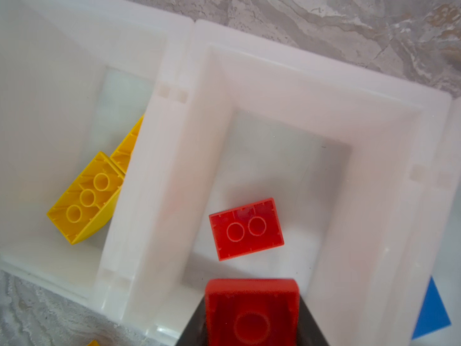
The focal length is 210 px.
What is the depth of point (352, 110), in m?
0.111
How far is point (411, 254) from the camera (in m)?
0.090
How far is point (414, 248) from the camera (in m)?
0.090
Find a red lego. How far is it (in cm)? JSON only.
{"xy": [247, 231], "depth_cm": 15.3}
